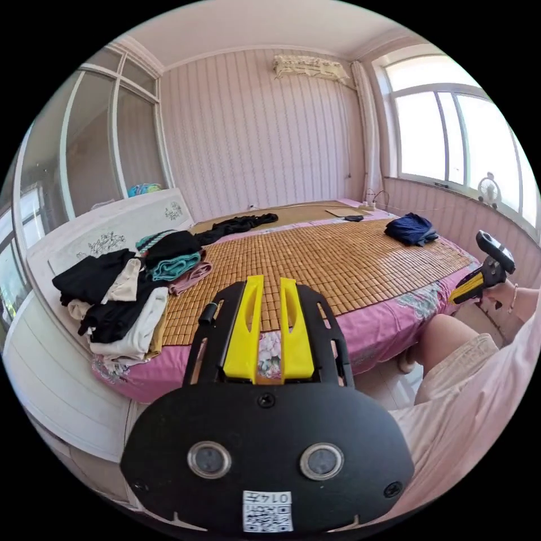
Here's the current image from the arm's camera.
**How much farther from the viewer is the point at (386, 214) than the point at (366, 229) (millimetres)?**
299 mm.

**Does the point at (390, 328) appear deeper in the image than the point at (312, 403)?**
Yes.

**Which has the larger distance to the camera, the point at (169, 199) or the point at (188, 313)?**
The point at (169, 199).

**Estimate the camera's range to the point at (392, 283). Measure in millimetres.**
571 mm.

